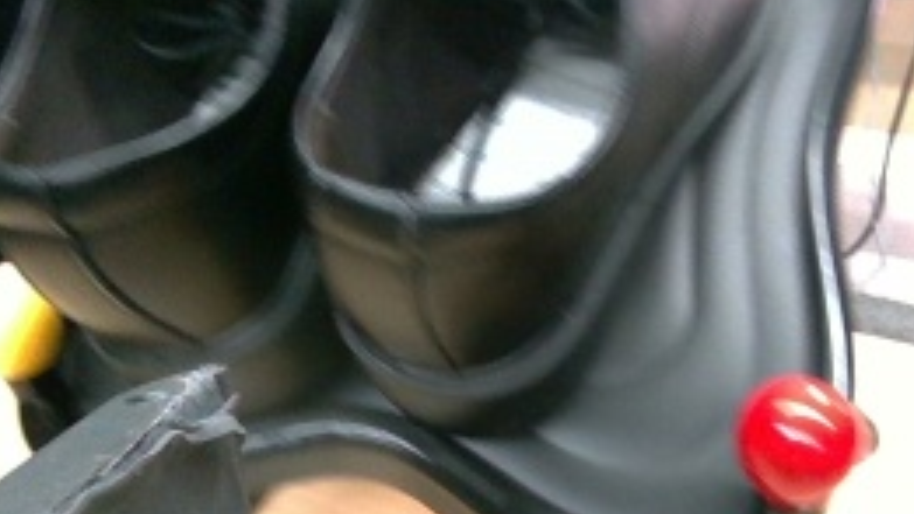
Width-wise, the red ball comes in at 1.2 inches.
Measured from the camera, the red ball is 7.3 inches away.
